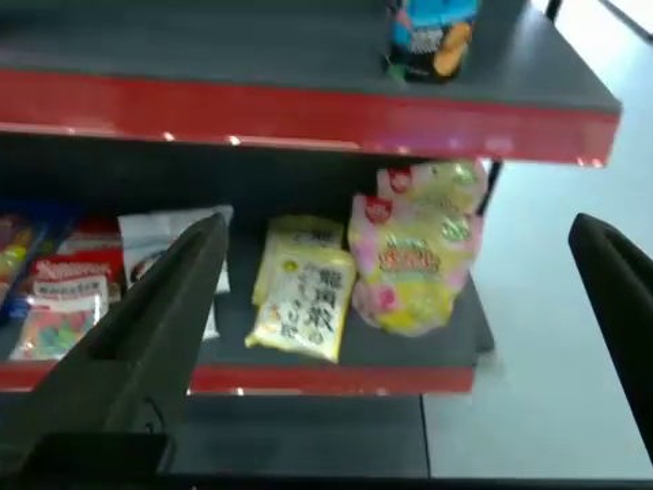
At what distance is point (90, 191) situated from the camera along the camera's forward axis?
791mm

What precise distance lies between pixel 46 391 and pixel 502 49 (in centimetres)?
41.2

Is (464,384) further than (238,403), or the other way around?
(238,403)

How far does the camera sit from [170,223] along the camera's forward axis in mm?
719

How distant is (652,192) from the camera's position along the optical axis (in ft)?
5.629

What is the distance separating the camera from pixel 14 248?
2.350ft

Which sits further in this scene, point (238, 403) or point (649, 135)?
point (649, 135)

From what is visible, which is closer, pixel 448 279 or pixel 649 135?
pixel 448 279

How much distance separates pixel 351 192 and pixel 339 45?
41.2 centimetres

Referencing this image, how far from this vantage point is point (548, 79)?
34.3cm

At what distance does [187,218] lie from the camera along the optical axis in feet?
2.388

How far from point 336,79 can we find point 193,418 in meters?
0.868

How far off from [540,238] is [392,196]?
110.3cm

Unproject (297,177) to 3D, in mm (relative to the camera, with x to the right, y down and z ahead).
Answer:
(-47, -113, 759)

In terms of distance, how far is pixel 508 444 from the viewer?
1.048 meters

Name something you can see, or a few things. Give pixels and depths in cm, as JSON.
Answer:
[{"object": "pink-and-green bag", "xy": [411, 253], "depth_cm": 58.3}, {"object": "yellow packet", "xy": [302, 306], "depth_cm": 66.1}]

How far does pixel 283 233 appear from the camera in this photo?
0.771m

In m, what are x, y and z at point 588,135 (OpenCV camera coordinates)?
(0.200, -0.084, 0.325)
